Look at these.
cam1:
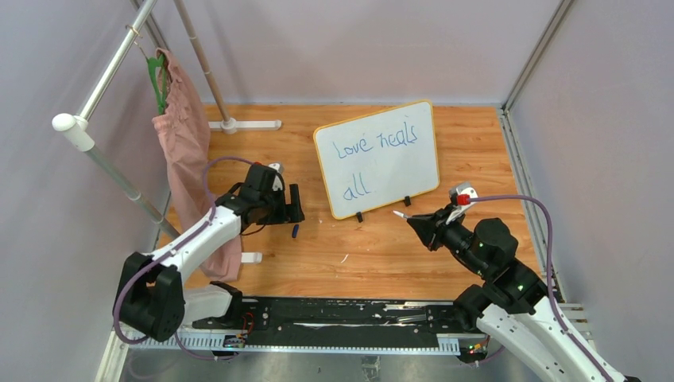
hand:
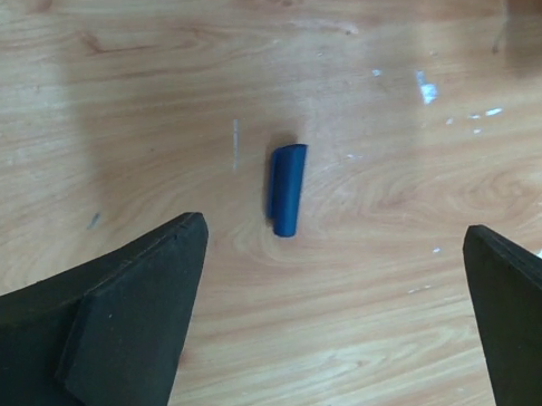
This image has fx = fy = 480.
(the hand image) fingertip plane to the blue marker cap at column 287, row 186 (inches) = 2
